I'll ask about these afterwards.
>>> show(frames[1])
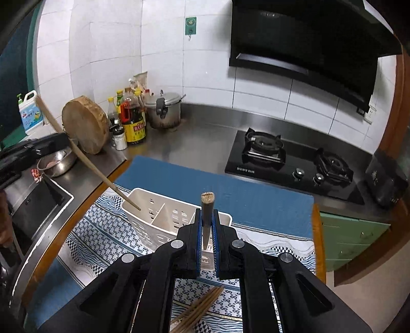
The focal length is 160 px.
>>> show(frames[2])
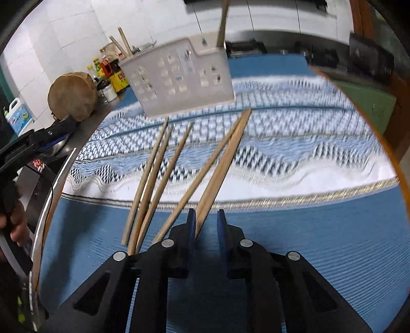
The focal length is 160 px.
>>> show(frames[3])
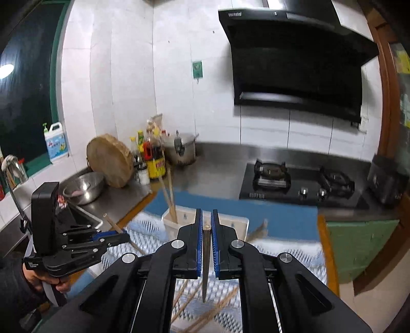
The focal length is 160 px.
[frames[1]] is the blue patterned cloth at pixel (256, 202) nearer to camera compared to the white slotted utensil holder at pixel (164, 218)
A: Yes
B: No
B
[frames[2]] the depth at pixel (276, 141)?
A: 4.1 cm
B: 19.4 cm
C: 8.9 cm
B
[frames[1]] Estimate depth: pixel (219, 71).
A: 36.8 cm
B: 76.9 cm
B
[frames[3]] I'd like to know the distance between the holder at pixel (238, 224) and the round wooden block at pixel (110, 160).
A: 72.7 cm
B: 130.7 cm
A
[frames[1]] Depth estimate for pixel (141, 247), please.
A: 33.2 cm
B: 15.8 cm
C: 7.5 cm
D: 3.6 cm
A
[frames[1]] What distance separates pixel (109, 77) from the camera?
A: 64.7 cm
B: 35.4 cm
A
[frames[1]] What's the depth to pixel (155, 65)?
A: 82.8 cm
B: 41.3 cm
A
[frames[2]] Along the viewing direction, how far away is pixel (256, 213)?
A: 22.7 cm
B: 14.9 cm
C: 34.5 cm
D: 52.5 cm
B
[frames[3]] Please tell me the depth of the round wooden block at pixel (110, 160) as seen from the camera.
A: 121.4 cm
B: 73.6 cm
B
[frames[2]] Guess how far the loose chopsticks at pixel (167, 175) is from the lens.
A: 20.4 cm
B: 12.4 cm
A
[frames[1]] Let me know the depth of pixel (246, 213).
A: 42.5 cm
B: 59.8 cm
A
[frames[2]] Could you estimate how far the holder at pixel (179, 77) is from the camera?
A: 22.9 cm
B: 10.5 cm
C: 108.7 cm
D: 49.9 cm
A
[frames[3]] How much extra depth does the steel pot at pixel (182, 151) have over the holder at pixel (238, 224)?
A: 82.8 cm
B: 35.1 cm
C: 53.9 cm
C
